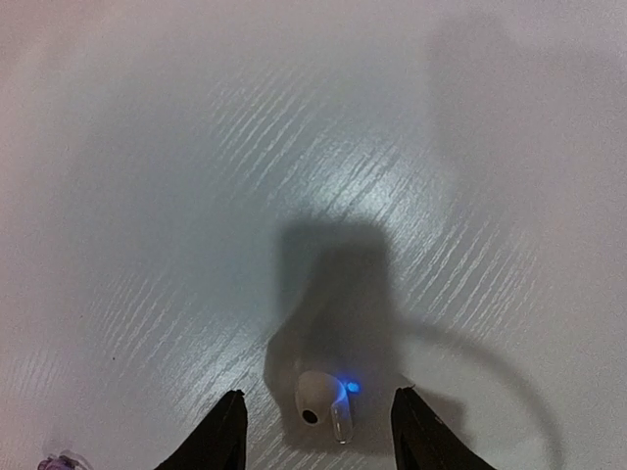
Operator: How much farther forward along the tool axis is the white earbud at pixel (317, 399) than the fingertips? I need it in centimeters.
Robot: 0.8
